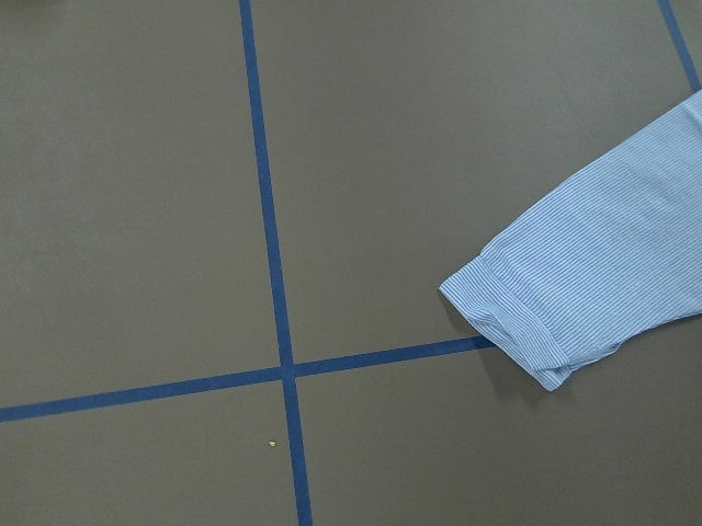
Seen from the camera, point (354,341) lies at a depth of 398 millimetres.
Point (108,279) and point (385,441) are 250 millimetres apart.
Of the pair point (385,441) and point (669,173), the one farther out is point (669,173).
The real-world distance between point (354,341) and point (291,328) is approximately 51 millimetres.
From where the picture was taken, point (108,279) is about 405 millimetres away.
